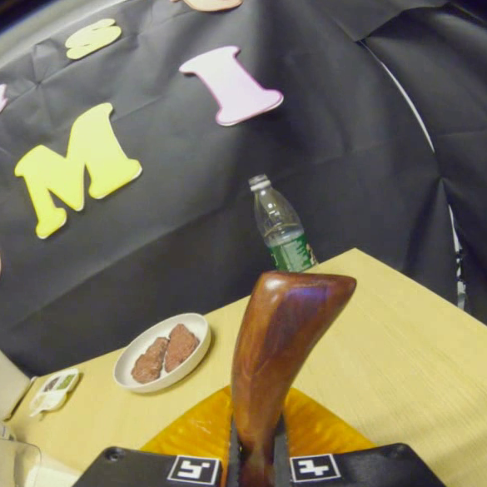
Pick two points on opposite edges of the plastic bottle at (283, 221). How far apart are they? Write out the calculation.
Physical size ~ 6.2 cm
Opposite edges: (260, 232), (298, 215)
Apparent size = sqrt((298 - 260)**2 + (232 - 215)**2) = 42 px
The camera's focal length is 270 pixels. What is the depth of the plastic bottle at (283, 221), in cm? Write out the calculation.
Depth = focal length * physical size / apparent size = 270 * 6.2 / 42 = 39.9 cm
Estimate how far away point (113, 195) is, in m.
0.556
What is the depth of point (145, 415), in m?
0.305
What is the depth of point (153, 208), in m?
0.571
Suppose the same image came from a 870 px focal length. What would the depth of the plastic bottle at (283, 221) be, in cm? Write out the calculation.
Depth = focal length * physical size / apparent size = 870 * 6.2 / 42 = 128.4 cm
